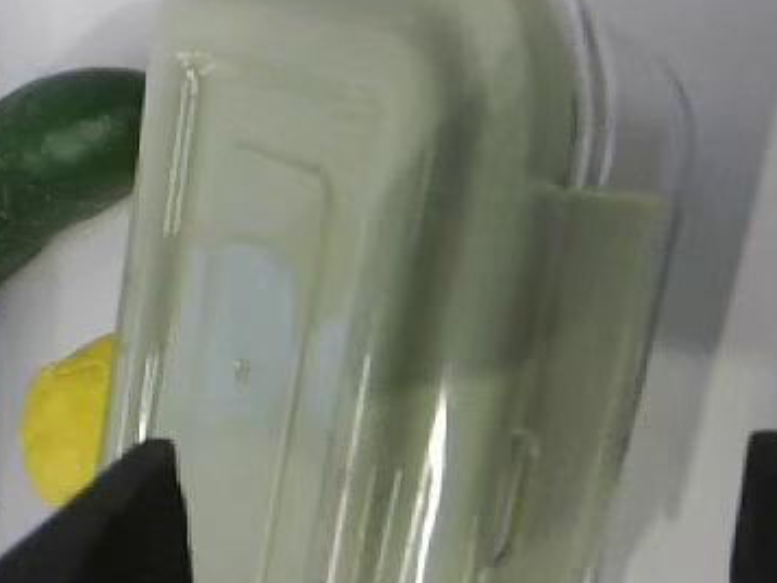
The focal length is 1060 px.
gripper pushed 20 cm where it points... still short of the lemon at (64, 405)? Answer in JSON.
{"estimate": false}
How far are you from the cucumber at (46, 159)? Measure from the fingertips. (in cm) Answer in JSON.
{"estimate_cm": 20.5}
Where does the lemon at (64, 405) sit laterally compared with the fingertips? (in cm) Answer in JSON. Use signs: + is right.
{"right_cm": -8.9}
